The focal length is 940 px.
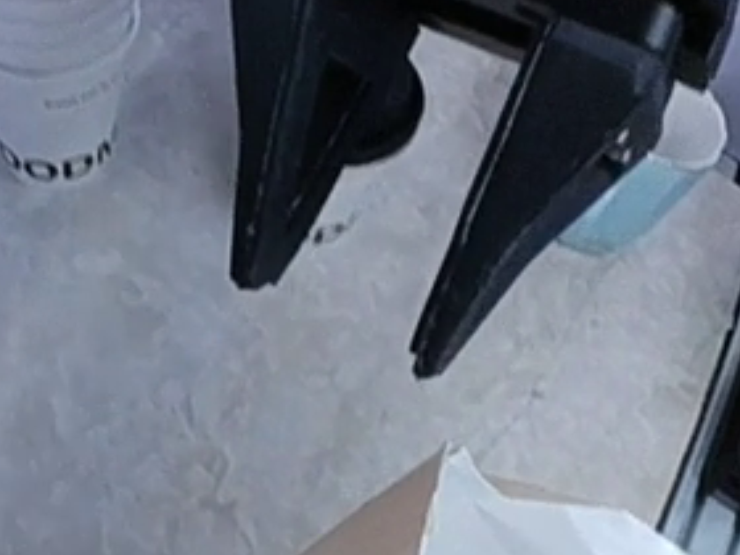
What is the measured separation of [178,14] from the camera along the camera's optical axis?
58.8cm

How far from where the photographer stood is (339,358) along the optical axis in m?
0.491

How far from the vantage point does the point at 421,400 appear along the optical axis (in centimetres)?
48.9

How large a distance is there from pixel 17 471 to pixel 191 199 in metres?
0.183

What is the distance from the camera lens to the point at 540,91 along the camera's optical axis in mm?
161

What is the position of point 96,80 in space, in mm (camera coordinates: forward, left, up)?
(427, 128, 96)

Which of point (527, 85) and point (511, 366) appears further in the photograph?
point (511, 366)

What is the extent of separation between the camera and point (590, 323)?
54.2 centimetres

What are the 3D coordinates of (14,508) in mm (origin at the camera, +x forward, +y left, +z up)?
(409, 167, -108)

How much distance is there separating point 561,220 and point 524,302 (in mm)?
373

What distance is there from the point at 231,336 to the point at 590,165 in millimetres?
343

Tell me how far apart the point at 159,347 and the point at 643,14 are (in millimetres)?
361

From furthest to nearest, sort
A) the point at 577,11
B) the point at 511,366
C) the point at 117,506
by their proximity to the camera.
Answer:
1. the point at 511,366
2. the point at 117,506
3. the point at 577,11

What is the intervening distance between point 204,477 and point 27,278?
0.143 metres

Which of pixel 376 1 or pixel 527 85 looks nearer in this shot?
pixel 527 85

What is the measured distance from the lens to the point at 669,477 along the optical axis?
19.86 inches

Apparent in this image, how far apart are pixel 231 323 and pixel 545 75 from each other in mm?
347

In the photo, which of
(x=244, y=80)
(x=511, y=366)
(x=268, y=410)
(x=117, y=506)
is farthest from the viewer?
(x=511, y=366)

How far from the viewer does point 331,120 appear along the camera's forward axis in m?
0.205

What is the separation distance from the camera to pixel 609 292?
55.7 cm

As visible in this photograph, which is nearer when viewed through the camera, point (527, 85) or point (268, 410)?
point (527, 85)

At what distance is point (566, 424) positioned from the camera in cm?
50.4

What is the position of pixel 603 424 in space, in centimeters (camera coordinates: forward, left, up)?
(51.0, -13.2, -8.0)
